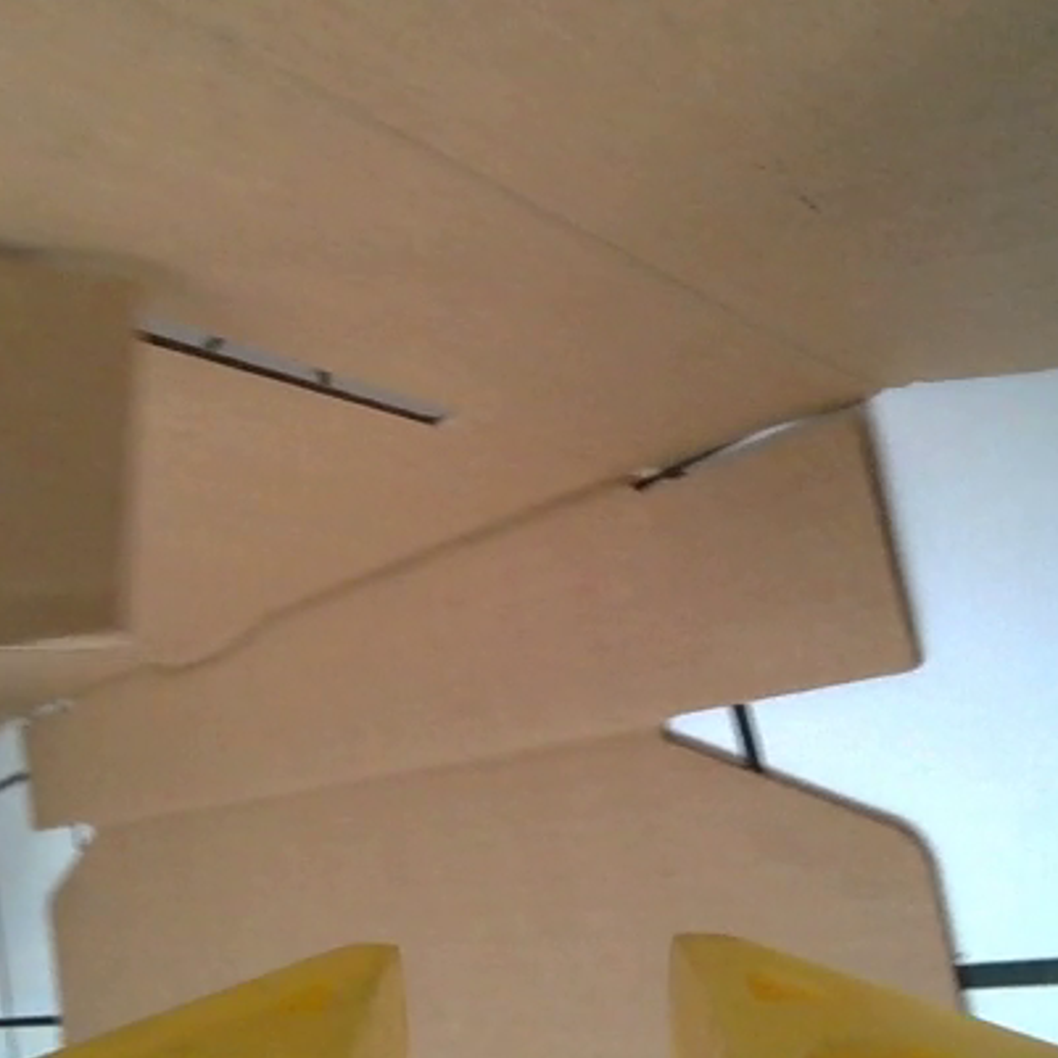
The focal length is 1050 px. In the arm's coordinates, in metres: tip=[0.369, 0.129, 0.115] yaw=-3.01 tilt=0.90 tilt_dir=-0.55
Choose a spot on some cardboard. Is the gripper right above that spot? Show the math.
Cardboard: at (626, 610)
Going straight down, the gripper lands at: (975, 844)
Error right in the image ≈ -0.067 m
Error up in the image ≈ 0.040 m
Image right, in the arm's axes = (cos(yaw), sin(yaw)) = (cos(-3.01), sin(-3.01)) = (-0.991, -0.131)
Image up, in the arm's axes = (-sin(yaw), cos(yaw)) = (0.131, -0.991)
Move = error right · image right + error up · image up = -0.067 · (-0.991, -0.131) + 0.040 · (0.131, -0.991) = (0.072, -0.031) m
Target = tip + move = (0.369, 0.129) + (0.072, -0.031) = (0.441, 0.098) m
Length of the move = √(0.072² + (-0.031)²) = 0.078 m
Lined up (within 0.02 m)? 0.078 ≥ 0.02, so no
